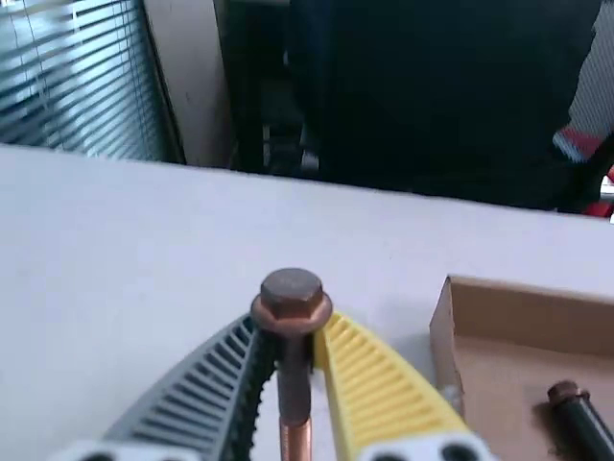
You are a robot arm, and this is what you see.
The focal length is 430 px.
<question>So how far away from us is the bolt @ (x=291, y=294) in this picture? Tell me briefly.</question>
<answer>11.1 cm from the camera.</answer>
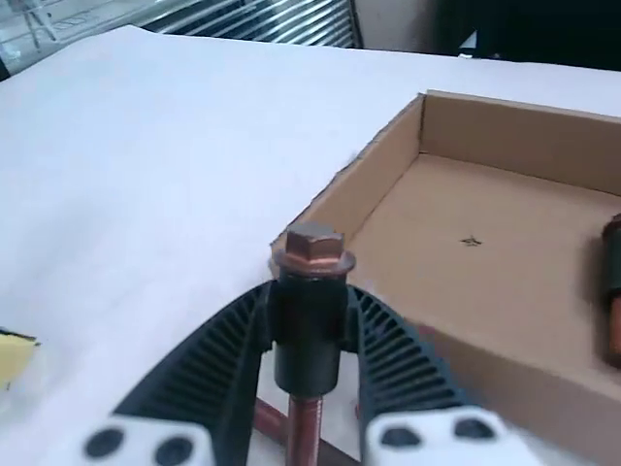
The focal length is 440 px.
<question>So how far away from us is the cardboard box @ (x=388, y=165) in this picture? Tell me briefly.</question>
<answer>23.8 cm from the camera.</answer>
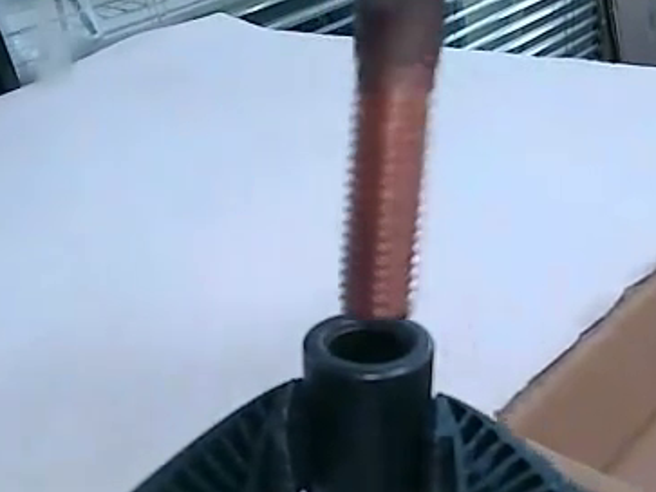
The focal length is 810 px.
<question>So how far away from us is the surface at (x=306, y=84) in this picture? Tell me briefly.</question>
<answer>50.3 cm from the camera.</answer>
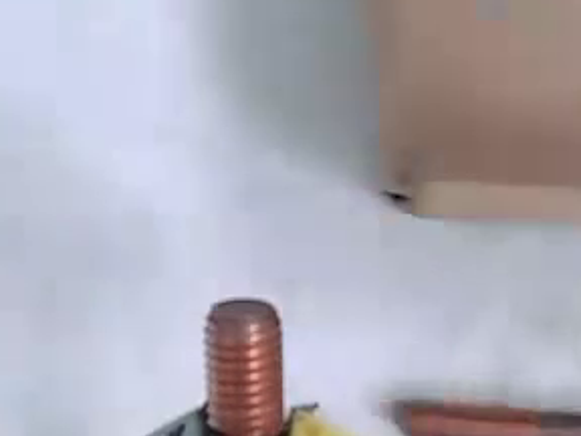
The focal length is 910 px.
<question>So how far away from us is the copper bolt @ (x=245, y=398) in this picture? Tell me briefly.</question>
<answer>11.6 cm from the camera.</answer>
